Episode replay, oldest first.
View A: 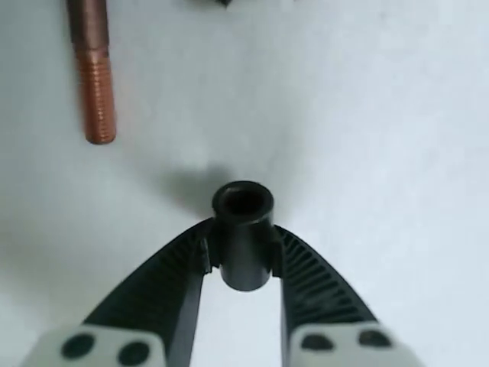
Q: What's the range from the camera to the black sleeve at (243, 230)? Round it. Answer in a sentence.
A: I'd estimate 10 cm.
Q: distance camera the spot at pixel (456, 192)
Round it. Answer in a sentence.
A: It's about 11 cm away.
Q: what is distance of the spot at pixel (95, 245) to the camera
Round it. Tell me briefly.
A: 13 cm or so.
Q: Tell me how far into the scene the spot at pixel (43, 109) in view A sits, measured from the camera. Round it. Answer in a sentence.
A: Its depth is about 11 cm.
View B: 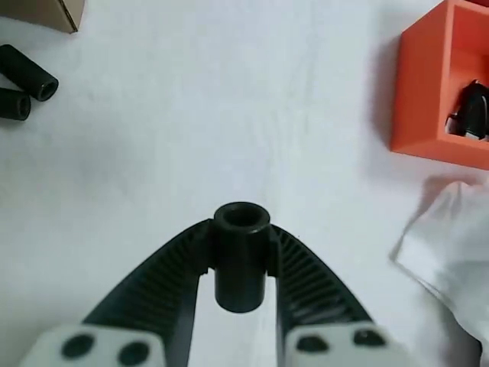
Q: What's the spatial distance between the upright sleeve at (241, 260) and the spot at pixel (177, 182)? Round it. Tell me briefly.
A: ~12 cm
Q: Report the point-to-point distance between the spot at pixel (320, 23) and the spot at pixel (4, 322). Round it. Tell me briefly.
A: Around 29 cm, point to point.
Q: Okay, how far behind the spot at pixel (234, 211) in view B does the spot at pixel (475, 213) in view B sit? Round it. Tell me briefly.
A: 12 cm behind.
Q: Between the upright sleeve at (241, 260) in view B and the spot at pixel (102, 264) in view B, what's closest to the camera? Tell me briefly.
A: The upright sleeve at (241, 260) in view B, it seems.
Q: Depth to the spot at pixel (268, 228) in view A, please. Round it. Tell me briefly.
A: Close to 11 cm.
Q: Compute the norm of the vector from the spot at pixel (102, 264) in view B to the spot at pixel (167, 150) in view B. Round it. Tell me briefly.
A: approx 8 cm
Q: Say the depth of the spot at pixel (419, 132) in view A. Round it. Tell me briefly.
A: About 11 cm from the camera.
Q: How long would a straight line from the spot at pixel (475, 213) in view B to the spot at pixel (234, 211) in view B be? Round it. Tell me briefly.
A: Roughly 20 cm in a straight line.
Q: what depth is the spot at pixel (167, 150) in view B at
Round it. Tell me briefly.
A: Close to 23 cm.
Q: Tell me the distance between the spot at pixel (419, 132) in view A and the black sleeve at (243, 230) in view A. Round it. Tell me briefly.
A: ~6 cm
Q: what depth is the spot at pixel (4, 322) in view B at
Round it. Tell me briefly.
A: Maybe 21 cm.
